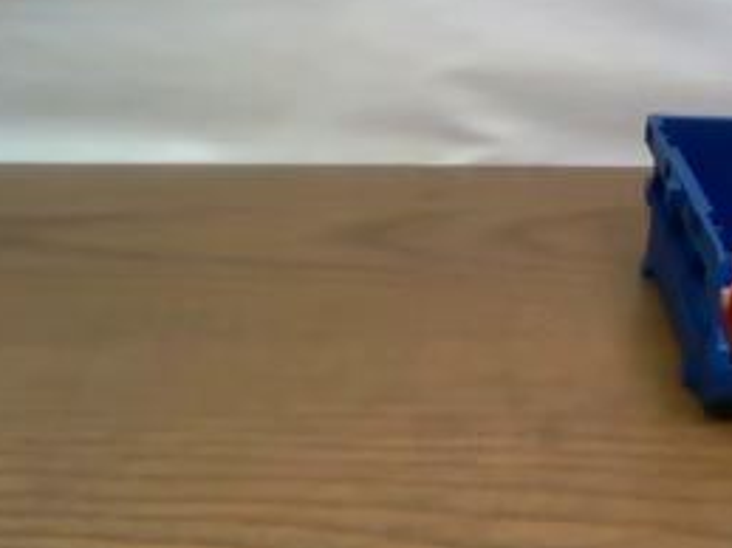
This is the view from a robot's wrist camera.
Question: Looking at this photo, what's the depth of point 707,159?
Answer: 46.0 centimeters.

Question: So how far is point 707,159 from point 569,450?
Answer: 18.9 centimeters.

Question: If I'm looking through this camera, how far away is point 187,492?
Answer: 36.2 centimeters.

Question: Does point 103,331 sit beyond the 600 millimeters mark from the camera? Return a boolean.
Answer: False

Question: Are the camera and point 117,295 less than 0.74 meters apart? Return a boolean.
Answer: True

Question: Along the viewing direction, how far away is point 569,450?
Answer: 36.6 centimeters.

